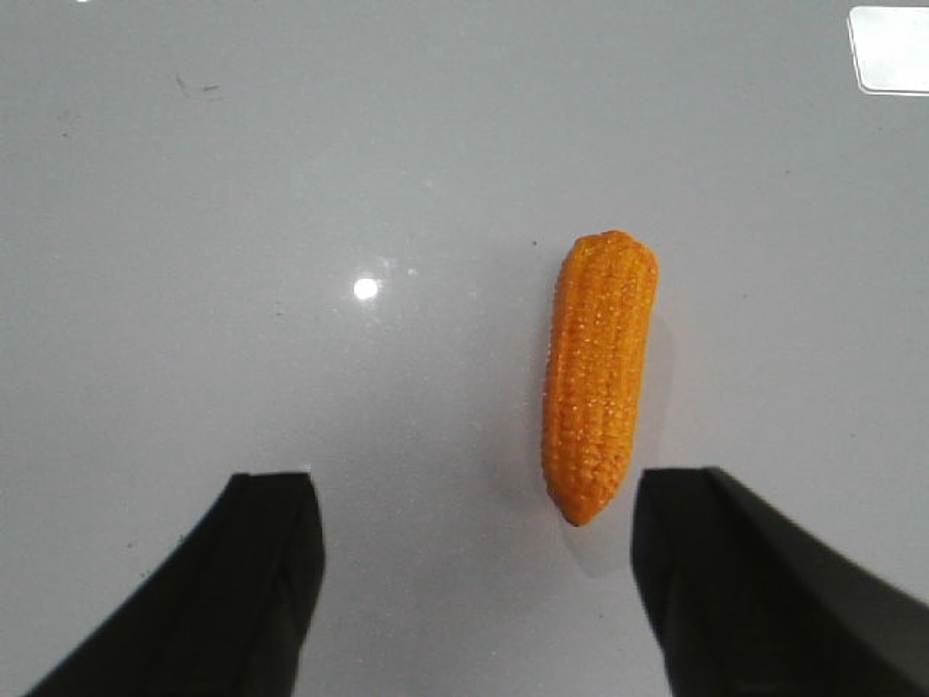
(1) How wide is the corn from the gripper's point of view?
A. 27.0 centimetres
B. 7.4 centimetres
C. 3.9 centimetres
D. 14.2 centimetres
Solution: C
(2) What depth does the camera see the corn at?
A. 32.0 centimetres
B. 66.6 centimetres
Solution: A
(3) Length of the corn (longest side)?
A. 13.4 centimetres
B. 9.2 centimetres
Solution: A
